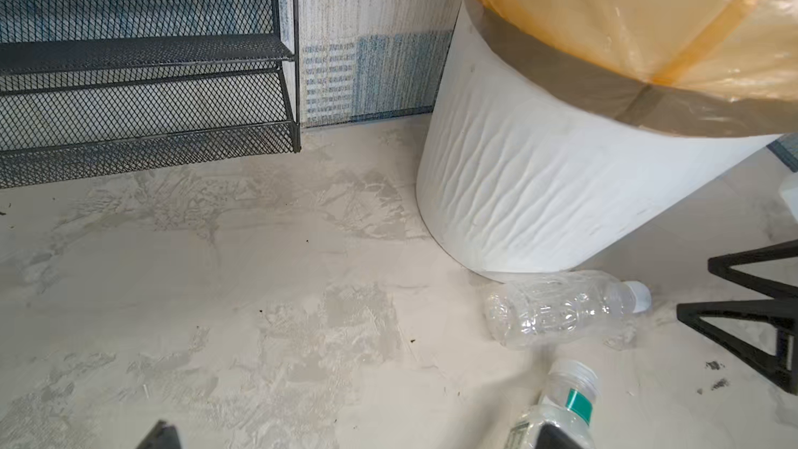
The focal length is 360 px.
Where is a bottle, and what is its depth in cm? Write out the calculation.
Location: (556, 308)
Endpoints: (486, 317), (650, 296)
Span in pixels = sqrt((650 - 486)^2 + (317 - 296)^2) = 165 px
True span: about 16.7 cm
Depth = focal length * true span / span in pixels = 360 * 16.7 / 165 = 36.4 cm
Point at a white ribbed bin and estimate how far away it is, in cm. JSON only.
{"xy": [541, 180], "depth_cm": 27.1}
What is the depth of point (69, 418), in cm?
30.5
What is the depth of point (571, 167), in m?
0.249
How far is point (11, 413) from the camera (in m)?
0.303
